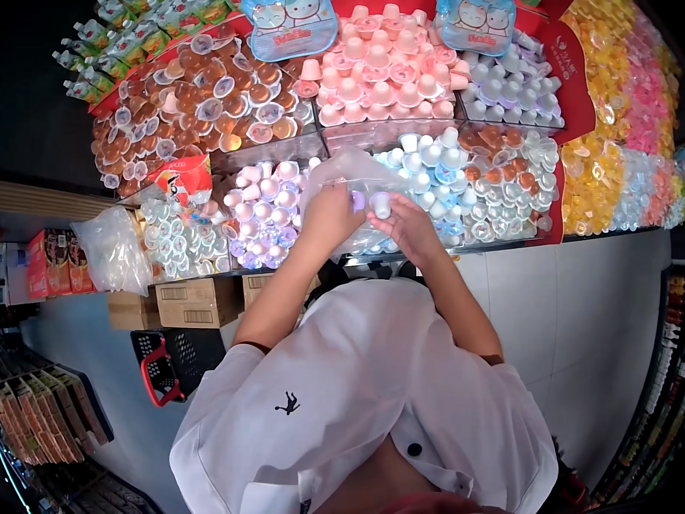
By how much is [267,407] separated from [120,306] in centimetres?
128.1

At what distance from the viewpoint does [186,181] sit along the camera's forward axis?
46.3 cm

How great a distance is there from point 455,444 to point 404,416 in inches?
2.32

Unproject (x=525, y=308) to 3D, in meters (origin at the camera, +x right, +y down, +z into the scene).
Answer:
(1.260, 0.354, 1.461)

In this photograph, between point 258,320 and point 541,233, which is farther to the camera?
point 541,233

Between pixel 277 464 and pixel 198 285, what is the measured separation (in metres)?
0.921

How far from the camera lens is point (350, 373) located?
26.2 cm

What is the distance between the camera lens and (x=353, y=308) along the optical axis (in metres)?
0.386

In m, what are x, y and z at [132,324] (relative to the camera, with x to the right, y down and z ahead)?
(-0.956, 0.315, 0.898)

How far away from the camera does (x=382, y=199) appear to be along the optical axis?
0.453 m

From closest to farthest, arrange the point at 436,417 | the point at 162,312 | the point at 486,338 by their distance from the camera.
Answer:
the point at 436,417 < the point at 486,338 < the point at 162,312

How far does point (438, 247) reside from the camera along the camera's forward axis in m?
0.410

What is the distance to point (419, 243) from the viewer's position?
414mm

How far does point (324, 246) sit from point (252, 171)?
0.292 m

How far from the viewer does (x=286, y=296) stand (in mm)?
406

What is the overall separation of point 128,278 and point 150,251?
111 mm

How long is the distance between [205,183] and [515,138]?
674 millimetres

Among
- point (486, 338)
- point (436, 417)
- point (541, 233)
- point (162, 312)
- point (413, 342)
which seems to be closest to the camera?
point (436, 417)

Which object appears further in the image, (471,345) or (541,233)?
(541,233)

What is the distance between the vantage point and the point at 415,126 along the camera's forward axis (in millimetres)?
499

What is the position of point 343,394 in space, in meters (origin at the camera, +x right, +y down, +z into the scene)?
(0.002, 0.136, 0.235)

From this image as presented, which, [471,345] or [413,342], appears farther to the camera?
[471,345]

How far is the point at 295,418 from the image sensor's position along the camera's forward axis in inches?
8.38
